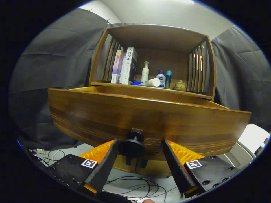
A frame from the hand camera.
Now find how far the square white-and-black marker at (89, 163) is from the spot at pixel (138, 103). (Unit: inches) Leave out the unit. 4.0
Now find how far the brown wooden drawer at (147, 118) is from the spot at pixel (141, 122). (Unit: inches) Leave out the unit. 0.4
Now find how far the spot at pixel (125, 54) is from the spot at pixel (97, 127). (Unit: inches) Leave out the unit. 20.8
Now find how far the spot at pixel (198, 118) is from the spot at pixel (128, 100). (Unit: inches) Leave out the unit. 4.1
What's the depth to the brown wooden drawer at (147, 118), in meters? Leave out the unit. 0.123
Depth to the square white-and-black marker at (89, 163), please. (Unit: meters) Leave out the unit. 0.060
